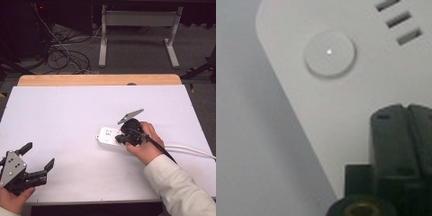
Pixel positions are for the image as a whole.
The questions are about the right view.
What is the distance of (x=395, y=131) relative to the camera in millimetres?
85

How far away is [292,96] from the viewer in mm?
119

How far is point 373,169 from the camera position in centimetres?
8.1

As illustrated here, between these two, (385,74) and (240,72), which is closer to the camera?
(385,74)

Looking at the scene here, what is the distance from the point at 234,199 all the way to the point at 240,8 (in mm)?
73

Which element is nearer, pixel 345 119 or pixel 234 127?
pixel 345 119

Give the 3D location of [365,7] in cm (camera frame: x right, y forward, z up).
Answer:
(1.2, 12.4, 2.9)

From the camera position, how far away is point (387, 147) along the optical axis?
80 mm

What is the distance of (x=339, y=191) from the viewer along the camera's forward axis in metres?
0.10

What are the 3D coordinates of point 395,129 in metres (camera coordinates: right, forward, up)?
(0.015, 0.086, -0.004)

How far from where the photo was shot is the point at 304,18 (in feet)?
0.41

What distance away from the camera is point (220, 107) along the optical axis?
15.6cm

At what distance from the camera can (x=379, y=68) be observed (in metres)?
0.12

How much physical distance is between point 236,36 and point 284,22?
1.73 inches

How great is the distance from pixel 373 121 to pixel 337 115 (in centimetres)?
2.5

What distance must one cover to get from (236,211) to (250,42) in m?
0.06
